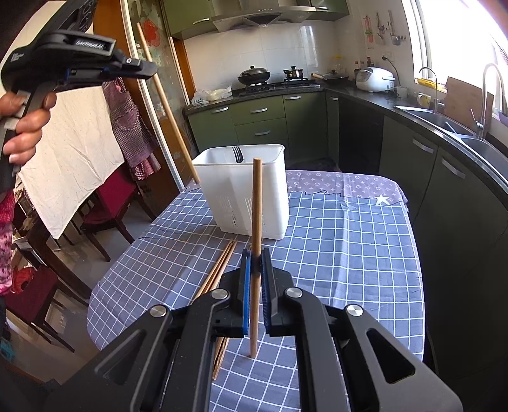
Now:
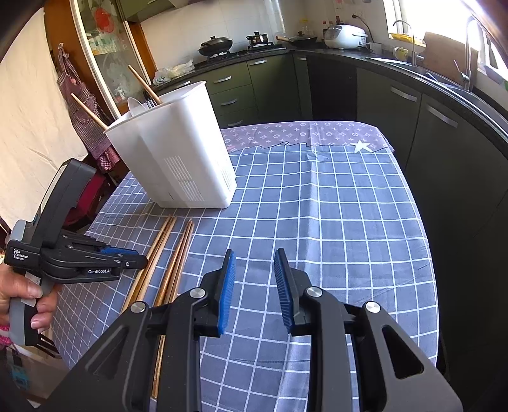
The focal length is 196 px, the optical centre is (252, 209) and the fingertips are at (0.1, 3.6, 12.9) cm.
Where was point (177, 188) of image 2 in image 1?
[247, 220]
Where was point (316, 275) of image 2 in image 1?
[343, 291]
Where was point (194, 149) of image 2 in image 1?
[272, 197]
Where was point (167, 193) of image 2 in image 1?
[233, 221]
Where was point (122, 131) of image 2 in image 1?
[214, 171]
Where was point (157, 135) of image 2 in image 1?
[245, 181]
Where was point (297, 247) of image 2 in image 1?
[332, 272]
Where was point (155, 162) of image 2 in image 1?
[234, 199]
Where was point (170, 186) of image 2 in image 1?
[241, 218]
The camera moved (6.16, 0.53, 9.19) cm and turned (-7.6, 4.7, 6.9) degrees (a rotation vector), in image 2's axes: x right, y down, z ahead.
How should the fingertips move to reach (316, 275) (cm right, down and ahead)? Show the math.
Match in image 1: (343, 291)
Lens distortion: too large to triangulate
Estimated depth ≈ 17.8 cm
Right of the camera ≈ 6.3 cm
Down from the camera ≈ 6.5 cm
Offset = (right, down, depth) - fingertips = (6.3, 6.5, 17.8) - (0.1, 3.6, 12.9) = (6.2, 2.9, 4.9) cm
Between the fingers? no
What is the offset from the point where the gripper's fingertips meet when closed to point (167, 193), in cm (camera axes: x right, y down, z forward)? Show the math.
Match in image 1: (233, 221)
Lens distortion: too large to triangulate
Estimated depth ≈ 26.1 cm
Right of the camera ≈ -12.1 cm
Down from the camera ≈ -2.2 cm
Offset = (right, down, depth) - fingertips = (-12.1, -2.2, 26.1) - (0.1, 3.6, 12.9) = (-12.2, -5.8, 13.2) cm
Between the fingers? no
